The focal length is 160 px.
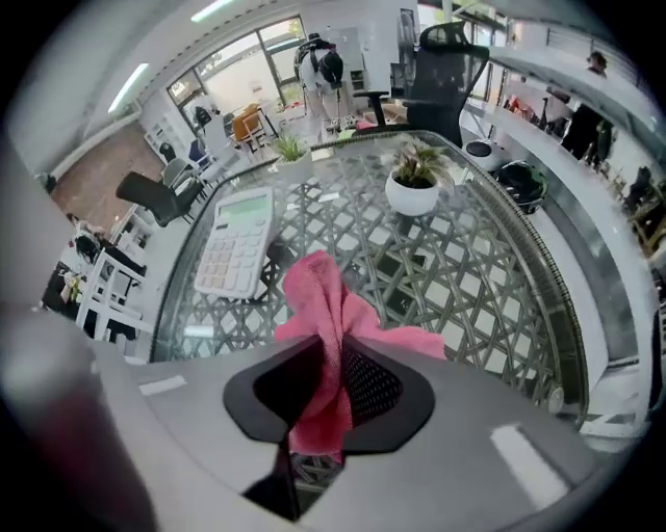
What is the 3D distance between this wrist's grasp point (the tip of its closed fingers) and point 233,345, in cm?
13.3

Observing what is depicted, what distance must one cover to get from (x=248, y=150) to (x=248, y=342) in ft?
10.878

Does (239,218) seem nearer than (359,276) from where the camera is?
No

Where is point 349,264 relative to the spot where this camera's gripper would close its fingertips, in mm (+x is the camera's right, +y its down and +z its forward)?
(26, -46, 73)

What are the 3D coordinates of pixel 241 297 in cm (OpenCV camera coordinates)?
(-10.3, 4.5, 16.0)

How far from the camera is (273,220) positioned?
19.4 cm

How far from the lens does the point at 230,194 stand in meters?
0.334

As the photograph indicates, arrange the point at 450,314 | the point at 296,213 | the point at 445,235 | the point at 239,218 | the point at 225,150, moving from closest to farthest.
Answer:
1. the point at 450,314
2. the point at 445,235
3. the point at 239,218
4. the point at 296,213
5. the point at 225,150

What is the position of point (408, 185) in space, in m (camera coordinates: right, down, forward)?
(0.087, -0.084, 0.160)

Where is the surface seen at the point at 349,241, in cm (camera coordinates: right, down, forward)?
(2.1, -2.1, 19.5)

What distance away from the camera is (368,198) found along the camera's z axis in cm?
22.8

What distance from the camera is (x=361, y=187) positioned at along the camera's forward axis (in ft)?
0.802

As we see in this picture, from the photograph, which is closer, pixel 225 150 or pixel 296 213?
pixel 296 213

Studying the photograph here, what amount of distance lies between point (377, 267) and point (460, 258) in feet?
0.336

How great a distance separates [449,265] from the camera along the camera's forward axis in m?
0.152

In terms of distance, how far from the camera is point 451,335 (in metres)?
0.118

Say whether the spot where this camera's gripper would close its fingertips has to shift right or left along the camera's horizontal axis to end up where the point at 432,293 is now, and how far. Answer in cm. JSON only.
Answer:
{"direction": "right", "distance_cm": 11.0}

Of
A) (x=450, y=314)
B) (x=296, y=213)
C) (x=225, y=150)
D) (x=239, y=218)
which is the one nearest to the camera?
(x=450, y=314)

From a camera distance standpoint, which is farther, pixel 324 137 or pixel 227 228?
pixel 324 137

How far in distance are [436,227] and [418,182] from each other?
0.065 metres

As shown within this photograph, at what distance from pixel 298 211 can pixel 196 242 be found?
0.783 ft

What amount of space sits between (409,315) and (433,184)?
0.140 m

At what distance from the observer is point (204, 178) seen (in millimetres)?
1205

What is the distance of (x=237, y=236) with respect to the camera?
193mm

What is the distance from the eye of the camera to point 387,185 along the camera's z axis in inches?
6.79

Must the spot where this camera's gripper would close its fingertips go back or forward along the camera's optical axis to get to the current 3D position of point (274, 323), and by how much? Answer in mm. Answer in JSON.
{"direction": "forward", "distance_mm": 55}

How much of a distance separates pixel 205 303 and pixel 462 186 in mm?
455
